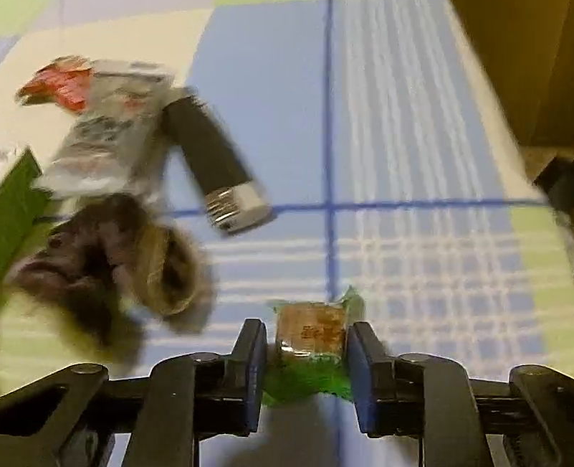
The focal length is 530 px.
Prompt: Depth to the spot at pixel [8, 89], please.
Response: About 0.295 metres from the camera.

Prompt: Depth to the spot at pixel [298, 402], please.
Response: About 0.165 metres from the camera.

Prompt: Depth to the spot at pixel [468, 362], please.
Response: About 0.168 metres from the camera.

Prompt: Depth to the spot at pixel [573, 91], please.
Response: About 0.714 metres from the camera.

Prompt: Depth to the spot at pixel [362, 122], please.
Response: About 0.244 metres from the camera.

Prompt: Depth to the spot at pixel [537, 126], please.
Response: About 0.768 metres from the camera.

